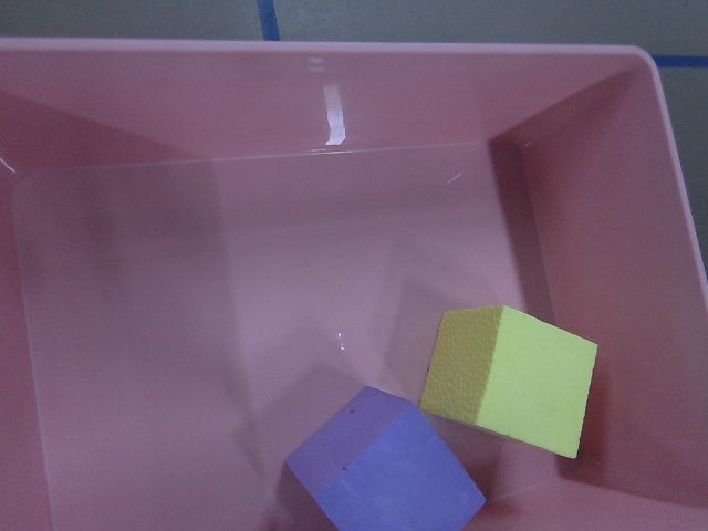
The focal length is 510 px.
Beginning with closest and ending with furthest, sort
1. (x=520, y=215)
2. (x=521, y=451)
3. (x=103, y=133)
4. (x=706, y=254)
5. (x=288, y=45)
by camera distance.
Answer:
(x=288, y=45)
(x=103, y=133)
(x=521, y=451)
(x=520, y=215)
(x=706, y=254)

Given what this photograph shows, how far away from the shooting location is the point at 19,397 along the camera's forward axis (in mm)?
226

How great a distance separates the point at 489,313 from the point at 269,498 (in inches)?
5.93

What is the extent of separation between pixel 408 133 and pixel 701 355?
0.194m

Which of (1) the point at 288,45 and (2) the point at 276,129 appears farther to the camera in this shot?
(2) the point at 276,129

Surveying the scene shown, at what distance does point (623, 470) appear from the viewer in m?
0.306

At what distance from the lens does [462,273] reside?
32.4 centimetres

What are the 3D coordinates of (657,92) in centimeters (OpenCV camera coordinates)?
(15.5, -9.0, 26.1)

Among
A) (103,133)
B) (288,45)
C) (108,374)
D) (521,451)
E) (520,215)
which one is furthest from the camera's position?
(520,215)

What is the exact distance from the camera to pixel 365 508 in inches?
8.64

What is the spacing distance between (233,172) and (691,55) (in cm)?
39.5

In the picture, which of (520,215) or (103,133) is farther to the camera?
(520,215)

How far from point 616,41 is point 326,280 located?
0.305m

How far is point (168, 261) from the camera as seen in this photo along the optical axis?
269 millimetres

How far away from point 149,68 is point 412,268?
0.596ft

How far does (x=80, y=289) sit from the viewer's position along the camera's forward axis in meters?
0.254

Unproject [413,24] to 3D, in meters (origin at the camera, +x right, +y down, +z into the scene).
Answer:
(0.039, -0.161, 0.340)

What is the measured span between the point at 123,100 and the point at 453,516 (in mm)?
229

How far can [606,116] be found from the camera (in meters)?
0.289

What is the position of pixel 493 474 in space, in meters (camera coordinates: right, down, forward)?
(0.085, 0.125, 0.312)

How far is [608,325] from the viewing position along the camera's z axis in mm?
306

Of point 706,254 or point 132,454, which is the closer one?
point 132,454

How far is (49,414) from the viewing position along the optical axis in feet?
0.798
